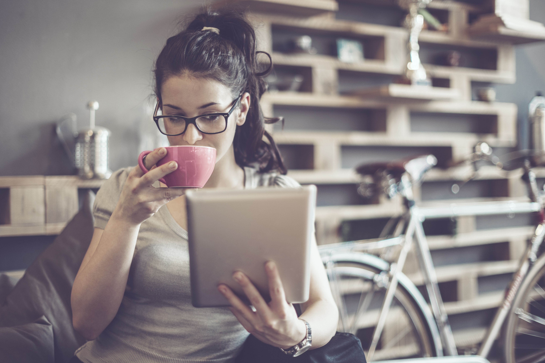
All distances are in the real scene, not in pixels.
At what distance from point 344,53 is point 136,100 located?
1.06 metres

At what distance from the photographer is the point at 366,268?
5.72 feet

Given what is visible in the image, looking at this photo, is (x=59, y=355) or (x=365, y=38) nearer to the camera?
(x=59, y=355)

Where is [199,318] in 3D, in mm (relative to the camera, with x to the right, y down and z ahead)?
(-170, 321, 1018)

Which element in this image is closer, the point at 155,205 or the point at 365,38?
the point at 155,205

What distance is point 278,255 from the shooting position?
2.22ft

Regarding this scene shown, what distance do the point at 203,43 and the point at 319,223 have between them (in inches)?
46.7

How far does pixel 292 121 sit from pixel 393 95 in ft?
1.65

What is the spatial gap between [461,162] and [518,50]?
117 centimetres

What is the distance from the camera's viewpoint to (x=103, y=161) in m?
1.69

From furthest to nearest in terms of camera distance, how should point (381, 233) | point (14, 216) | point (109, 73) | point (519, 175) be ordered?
point (519, 175) → point (381, 233) → point (109, 73) → point (14, 216)

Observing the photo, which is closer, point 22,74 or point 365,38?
point 22,74

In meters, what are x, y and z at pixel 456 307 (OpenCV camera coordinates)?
(0.98, 0.68, 2.33)

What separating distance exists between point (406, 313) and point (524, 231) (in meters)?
1.22

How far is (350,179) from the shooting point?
2186 millimetres

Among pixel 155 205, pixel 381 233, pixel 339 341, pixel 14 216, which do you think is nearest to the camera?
pixel 155 205

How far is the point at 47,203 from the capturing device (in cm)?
160

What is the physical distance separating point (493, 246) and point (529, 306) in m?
0.51

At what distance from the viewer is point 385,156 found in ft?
7.99

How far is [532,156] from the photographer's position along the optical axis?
194 cm

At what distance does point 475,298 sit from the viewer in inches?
94.3

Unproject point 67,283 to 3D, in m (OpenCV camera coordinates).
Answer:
(-0.62, 0.31, 1.31)

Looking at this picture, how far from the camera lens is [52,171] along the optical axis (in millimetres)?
1744
